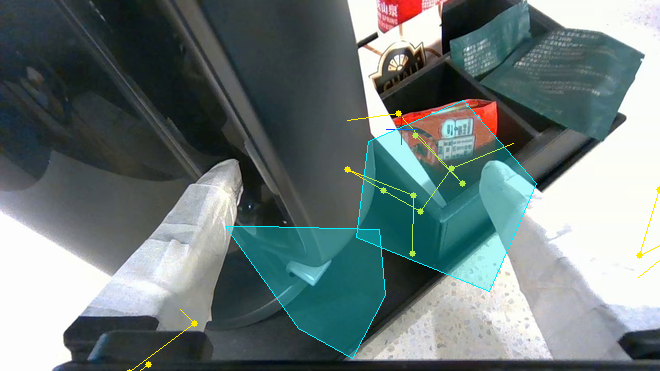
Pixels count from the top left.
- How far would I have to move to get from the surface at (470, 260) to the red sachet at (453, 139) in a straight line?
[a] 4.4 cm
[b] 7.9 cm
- b
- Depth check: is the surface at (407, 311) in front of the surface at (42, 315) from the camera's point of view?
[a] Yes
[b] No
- a
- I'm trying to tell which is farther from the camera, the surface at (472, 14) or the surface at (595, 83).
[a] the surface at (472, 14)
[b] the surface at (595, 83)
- a
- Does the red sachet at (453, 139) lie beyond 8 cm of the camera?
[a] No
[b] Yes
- b
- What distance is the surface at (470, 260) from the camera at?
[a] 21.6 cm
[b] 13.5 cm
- a
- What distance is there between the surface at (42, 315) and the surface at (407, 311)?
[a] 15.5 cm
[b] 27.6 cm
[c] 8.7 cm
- b
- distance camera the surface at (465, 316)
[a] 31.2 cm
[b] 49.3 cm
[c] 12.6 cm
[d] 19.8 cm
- d
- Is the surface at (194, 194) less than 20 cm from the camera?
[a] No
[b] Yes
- b
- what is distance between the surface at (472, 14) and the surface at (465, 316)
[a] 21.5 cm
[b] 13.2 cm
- a
